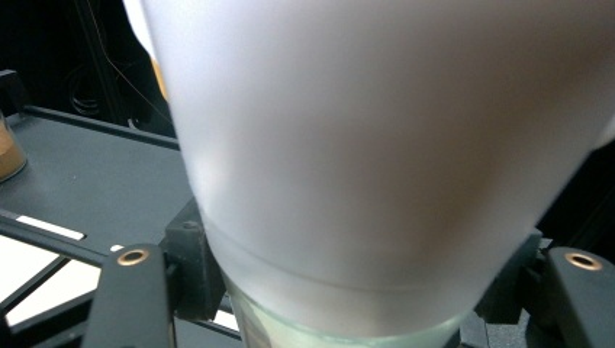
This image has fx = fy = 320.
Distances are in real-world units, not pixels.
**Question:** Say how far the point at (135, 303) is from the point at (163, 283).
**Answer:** 6 millimetres

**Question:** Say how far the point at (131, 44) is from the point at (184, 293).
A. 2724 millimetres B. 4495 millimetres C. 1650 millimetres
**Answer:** C

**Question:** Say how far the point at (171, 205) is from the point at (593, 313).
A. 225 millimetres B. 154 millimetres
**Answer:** A

